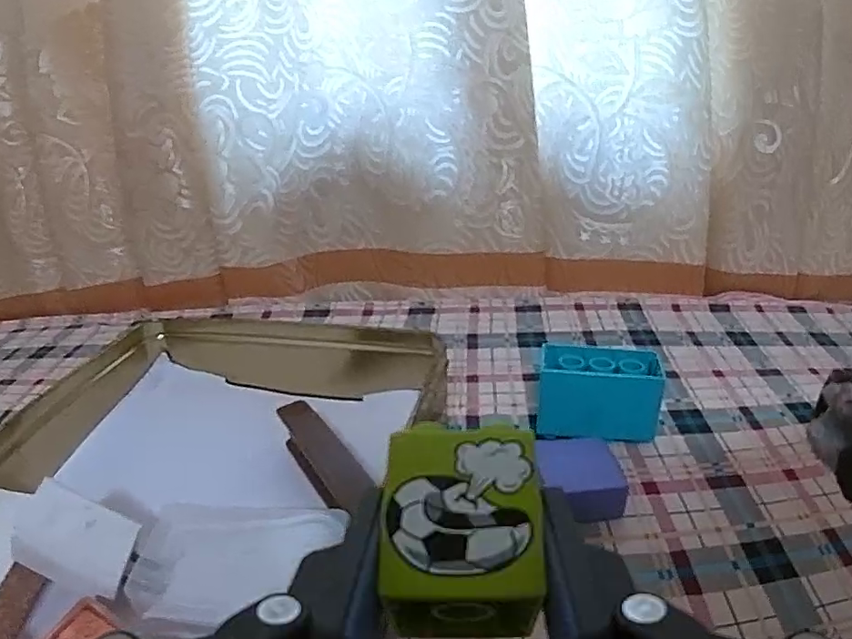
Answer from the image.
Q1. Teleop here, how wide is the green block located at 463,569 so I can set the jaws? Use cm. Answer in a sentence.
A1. From the image, the width of the green block located at 463,569 is estimated at 3.1 cm.

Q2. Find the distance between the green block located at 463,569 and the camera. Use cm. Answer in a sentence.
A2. The green block located at 463,569 sits 9.7 cm from the camera.

